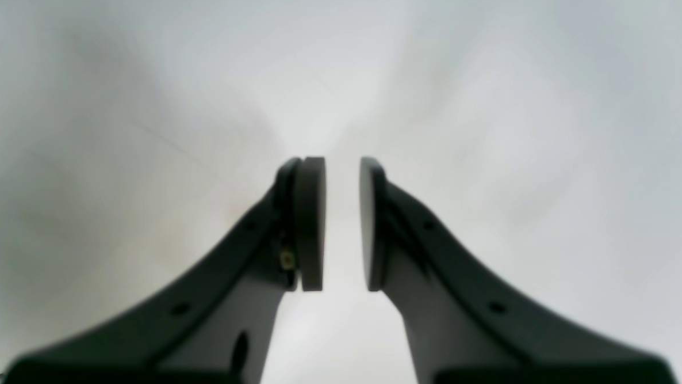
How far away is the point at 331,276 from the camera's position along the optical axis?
191mm

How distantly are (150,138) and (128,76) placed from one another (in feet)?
0.13

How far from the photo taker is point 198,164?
0.619ft

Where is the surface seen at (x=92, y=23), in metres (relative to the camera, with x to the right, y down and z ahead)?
(-0.151, -0.102, 0.189)

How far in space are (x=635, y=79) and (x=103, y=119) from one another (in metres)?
0.35

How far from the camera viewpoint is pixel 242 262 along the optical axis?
0.07 meters

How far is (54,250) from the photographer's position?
179mm

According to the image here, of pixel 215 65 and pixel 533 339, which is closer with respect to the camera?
pixel 533 339

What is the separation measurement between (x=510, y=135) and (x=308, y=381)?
0.654 feet

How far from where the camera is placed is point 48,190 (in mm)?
181

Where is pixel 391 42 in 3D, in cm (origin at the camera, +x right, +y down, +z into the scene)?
(3.2, -9.5, 20.3)

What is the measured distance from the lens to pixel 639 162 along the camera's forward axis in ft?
0.69

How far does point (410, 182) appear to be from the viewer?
19.8 cm

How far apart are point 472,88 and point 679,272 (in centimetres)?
18.8

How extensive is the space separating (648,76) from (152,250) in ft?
1.13

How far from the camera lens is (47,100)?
18.4cm

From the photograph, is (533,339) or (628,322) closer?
(533,339)

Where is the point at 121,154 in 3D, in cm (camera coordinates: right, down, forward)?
(-13.0, -2.2, 18.6)

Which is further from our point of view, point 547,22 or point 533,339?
point 547,22

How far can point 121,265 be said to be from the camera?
0.18 metres

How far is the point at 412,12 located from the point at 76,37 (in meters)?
0.21
